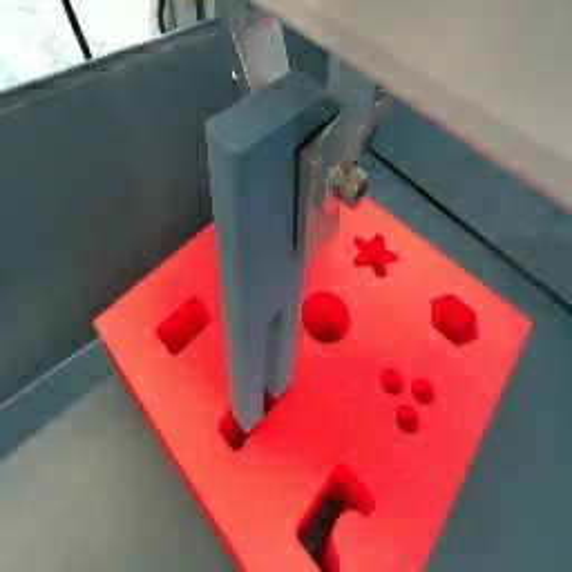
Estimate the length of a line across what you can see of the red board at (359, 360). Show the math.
Real size ≈ 23.2 cm
Edges: (196, 495), (465, 273)
Size in the image = √((465 − 196)² + (495 − 273)²) = 349 px
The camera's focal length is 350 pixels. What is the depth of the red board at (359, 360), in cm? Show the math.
Depth = focal length × real size ÷ size in the image = 350 × 23.2 ÷ 349 = 23.3 cm
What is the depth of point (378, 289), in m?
0.27
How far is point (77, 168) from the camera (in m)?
0.25
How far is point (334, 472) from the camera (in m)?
0.21
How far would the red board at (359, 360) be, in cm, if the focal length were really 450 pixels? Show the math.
Depth = focal length × real size ÷ size in the image = 450 × 23.2 ÷ 349 = 29.9 cm
